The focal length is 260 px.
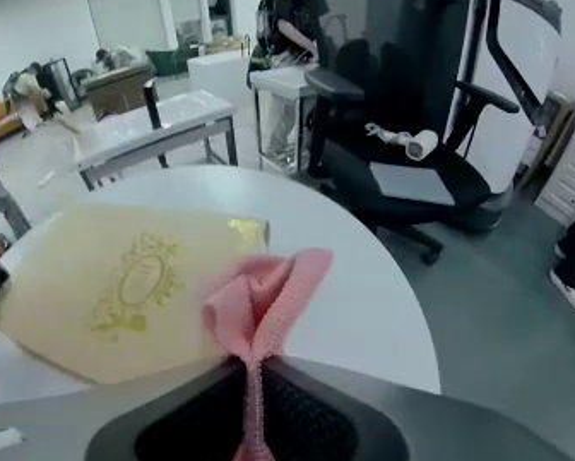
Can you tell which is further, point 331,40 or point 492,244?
point 492,244

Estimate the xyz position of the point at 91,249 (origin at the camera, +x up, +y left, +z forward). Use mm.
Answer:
(-17, 170, 188)

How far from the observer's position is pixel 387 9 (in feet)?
2.418

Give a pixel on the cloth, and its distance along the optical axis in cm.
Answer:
(259,293), 10.7 cm

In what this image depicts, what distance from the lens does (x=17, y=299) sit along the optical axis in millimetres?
145

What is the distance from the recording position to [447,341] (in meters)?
0.854

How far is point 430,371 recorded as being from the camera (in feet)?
0.568

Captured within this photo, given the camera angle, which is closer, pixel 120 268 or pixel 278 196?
pixel 120 268

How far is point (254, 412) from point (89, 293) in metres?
0.150

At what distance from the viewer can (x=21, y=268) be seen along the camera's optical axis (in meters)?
0.167

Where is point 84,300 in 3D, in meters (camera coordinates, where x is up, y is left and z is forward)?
(-0.053, 0.148, 0.154)

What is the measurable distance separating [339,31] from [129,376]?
3.382ft

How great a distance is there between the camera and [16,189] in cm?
186.8

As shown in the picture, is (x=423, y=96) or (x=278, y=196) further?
(x=423, y=96)

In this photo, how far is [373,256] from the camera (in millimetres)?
249

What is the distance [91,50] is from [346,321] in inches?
235.49

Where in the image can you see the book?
(117, 287)

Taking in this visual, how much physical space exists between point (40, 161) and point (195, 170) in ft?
11.336

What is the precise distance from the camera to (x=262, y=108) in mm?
1643
